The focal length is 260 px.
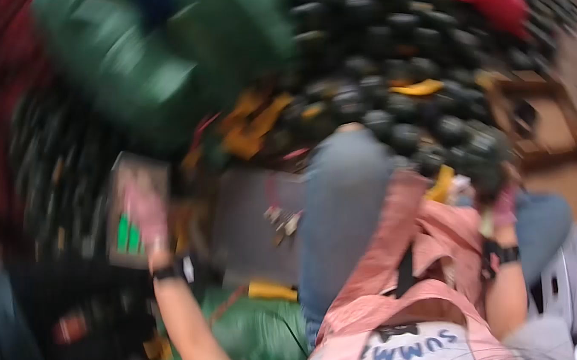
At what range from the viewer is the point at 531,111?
19.25 inches

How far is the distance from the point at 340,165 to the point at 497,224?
29.3 cm

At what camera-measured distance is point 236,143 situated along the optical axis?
75.2 cm

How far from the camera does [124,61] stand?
1.454 feet

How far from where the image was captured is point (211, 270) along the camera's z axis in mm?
775

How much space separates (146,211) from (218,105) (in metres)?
0.322

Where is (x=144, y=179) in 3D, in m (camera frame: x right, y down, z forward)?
(-0.251, 0.002, 0.407)

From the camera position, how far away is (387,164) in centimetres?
35.3

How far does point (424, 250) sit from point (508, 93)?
57.9cm

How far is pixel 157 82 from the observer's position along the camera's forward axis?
0.483 meters

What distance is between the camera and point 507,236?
314 mm

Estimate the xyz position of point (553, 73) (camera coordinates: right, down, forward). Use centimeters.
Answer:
(94.4, -37.4, 50.1)

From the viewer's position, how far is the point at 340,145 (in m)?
0.353

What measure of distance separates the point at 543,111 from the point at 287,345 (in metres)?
0.965

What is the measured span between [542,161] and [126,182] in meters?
0.972

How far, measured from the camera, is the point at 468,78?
62.0 centimetres

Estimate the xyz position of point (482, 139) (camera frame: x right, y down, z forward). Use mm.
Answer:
(291, -58, 311)
